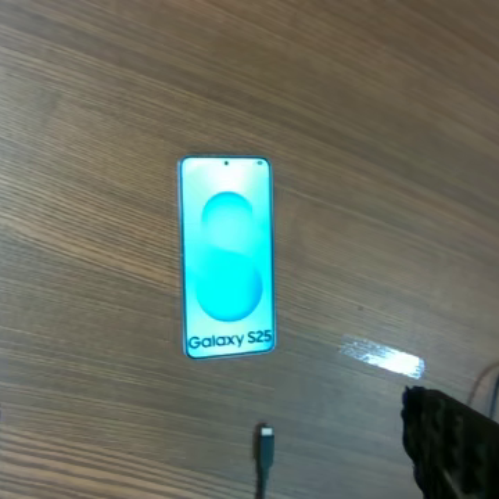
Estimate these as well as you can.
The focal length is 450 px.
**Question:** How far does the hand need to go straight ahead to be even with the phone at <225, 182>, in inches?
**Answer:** Approximately 9.5 in.

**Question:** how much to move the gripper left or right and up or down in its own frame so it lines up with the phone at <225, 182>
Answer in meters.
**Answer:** Right: 0.012 m, then down: 0.027 m.

